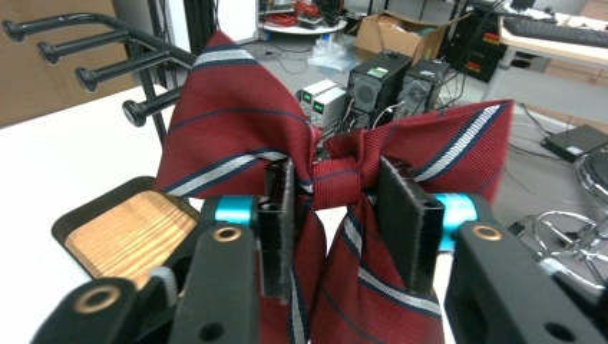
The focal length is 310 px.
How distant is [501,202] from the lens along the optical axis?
4.449ft

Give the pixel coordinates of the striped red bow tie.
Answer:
(237, 135)

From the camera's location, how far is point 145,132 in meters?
0.437

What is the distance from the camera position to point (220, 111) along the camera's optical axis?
100 mm

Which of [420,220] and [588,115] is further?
[588,115]

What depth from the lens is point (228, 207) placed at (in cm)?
7.9

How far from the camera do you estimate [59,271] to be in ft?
0.889

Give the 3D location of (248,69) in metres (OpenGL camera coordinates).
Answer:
(-0.017, 0.032, -0.097)

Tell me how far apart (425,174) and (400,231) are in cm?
2.4

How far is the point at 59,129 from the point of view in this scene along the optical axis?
0.429 meters

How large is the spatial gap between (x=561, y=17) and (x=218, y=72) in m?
1.573

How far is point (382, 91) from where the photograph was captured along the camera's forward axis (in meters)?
1.406

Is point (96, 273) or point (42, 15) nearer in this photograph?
point (96, 273)

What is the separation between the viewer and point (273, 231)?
0.071 metres

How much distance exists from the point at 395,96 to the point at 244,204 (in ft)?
5.176

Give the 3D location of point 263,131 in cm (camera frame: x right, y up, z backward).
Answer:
(-1.3, 1.3, -10.0)

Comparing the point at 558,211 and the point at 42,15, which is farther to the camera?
the point at 42,15

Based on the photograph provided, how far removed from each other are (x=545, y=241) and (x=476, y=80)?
160.4 centimetres
